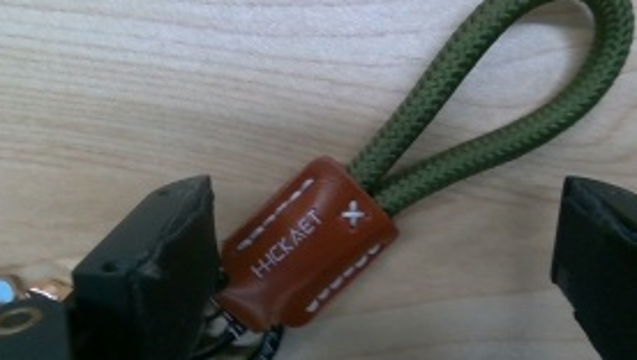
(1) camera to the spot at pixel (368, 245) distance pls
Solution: 104 mm
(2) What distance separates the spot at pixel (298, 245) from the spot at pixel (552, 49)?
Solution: 69 mm
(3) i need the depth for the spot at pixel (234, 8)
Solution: 110 mm
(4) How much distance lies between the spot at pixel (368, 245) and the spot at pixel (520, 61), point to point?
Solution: 52 mm
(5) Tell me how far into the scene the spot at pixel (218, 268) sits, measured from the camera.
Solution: 106 mm
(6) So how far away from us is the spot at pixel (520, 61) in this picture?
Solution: 107 mm
